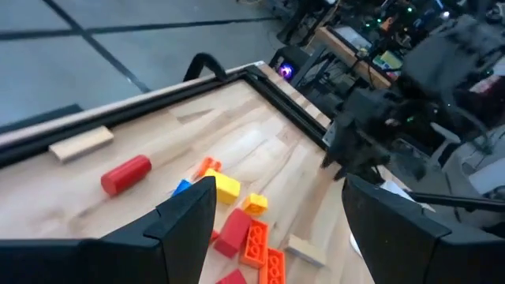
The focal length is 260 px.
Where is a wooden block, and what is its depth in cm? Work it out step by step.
Position in the image: (81, 144)
Edge pixels: (78, 135), (85, 154)
Size in the image = √((85 - 78)² + (154 - 135)²) = 20 px
Actual size ≈ 2.8 cm
Depth = focal length · actual size / size in the image = 260 · 2.8 / 20 = 36.4 cm
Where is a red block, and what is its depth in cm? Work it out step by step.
Position in the image: (226, 245)
Edge pixels: (223, 253), (244, 213)
Size in the image = √((244 - 223)² + (253 - 213)²) = 45 px
Actual size ≈ 6.4 cm
Depth = focal length · actual size / size in the image = 260 · 6.4 / 45 = 37.0 cm
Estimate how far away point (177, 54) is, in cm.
233.8
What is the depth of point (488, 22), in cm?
37.3
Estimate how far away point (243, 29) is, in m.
3.675
